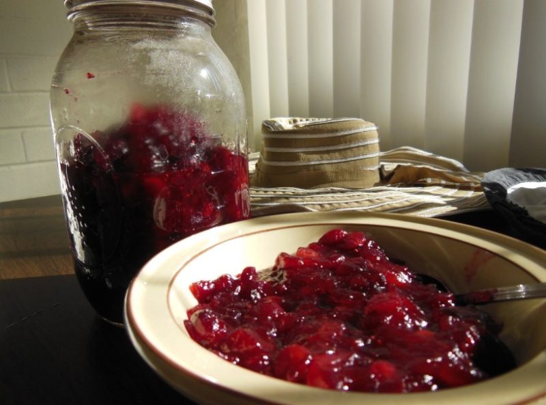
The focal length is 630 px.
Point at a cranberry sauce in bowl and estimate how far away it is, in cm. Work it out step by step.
Pixel: (345, 322)
Edge pixels: (190, 308), (509, 352)
Apparent size = sqrt((509 - 190)^2 + (352 - 308)^2) = 322 px
Actual size ≈ 13.0 cm
Depth = focal length * actual size / apparent size = 630 * 13.0 / 322 = 25.4 cm
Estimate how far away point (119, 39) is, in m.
0.315
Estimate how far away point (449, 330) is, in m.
0.250
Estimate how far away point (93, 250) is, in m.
0.311
